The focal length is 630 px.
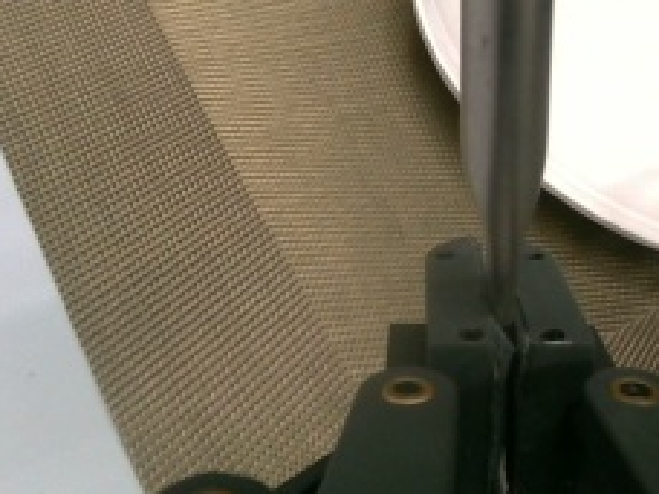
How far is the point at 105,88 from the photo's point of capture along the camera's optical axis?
20.0 cm

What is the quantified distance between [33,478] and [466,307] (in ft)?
0.36

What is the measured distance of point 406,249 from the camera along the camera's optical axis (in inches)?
7.65

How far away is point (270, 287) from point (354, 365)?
1.25 inches

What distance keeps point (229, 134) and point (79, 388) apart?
86mm

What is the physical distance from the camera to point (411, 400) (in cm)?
7.0

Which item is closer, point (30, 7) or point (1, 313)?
point (1, 313)

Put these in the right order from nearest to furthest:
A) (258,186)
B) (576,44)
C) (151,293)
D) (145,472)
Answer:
(145,472)
(151,293)
(258,186)
(576,44)

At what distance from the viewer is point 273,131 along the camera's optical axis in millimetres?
206

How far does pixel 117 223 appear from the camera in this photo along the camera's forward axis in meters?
0.18

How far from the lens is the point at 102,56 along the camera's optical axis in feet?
0.68

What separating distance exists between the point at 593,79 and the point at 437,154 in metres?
0.09

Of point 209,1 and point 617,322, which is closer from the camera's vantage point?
point 617,322

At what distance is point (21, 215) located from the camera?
174 mm

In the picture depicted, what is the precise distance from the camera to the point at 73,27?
209 mm

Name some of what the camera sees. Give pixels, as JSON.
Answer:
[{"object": "metal utensil", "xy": [504, 79]}]

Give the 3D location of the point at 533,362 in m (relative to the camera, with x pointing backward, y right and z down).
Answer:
(-0.076, 0.026, 0.015)

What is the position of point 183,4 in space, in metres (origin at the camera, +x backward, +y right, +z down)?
(-0.225, -0.049, -0.083)
